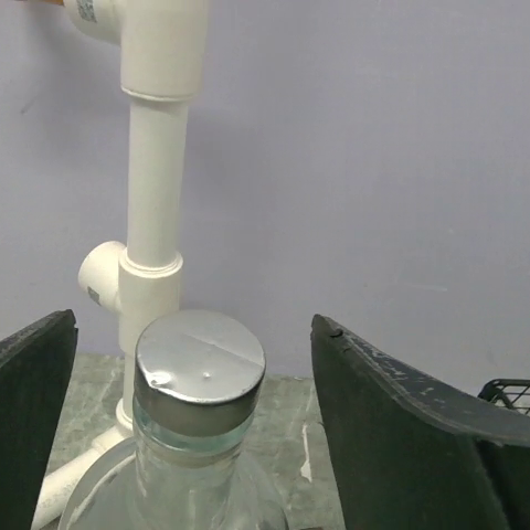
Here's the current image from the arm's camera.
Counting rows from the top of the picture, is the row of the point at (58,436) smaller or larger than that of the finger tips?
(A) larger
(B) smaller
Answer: (A)
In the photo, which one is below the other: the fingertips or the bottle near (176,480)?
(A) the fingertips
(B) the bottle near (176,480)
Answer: (B)
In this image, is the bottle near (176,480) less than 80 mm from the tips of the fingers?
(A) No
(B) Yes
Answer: (B)
